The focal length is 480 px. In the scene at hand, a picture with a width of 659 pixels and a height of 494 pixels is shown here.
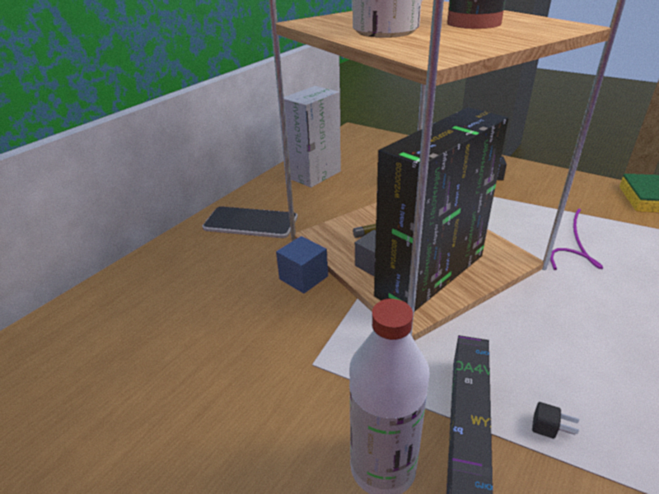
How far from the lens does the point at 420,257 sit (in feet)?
1.867

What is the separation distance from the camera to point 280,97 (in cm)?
64.6

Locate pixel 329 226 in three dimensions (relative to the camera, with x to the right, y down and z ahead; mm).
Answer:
(-1, -35, 795)

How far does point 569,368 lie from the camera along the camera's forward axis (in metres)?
0.553

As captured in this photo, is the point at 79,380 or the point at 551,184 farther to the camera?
the point at 551,184

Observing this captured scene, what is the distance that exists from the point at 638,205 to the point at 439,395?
0.556m

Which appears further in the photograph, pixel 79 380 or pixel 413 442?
pixel 79 380

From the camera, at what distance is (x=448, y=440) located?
487 millimetres

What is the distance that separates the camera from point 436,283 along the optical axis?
24.96 inches

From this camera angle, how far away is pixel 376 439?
1.281 ft

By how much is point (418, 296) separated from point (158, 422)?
33.7 cm

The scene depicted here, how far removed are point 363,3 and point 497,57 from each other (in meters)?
0.154

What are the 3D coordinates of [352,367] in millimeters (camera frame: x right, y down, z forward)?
(18, 97, 382)

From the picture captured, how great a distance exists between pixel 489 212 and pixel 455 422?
1.059 ft

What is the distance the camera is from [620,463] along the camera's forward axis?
0.458 meters

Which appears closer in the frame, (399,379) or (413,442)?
(399,379)

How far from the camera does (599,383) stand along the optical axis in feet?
1.755

